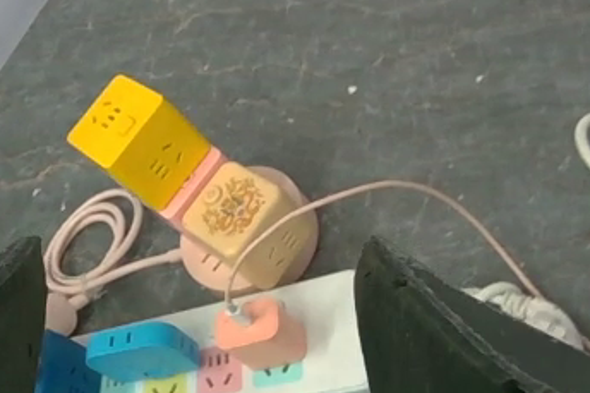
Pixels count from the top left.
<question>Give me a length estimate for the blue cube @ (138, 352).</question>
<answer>7.1 centimetres end to end.</answer>
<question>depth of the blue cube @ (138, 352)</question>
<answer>Maybe 46.1 centimetres.</answer>
